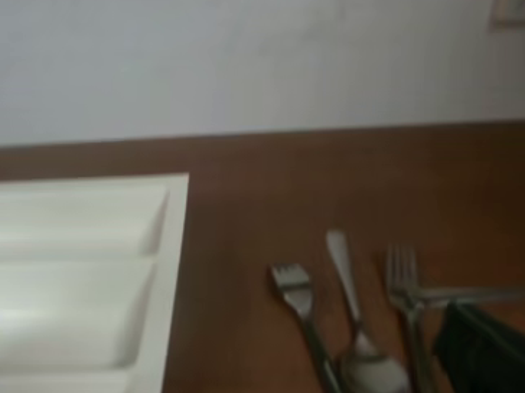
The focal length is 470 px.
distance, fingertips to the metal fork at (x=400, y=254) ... 37.3cm.
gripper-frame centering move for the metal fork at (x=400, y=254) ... Right by 16.8cm, then down by 18.8cm.
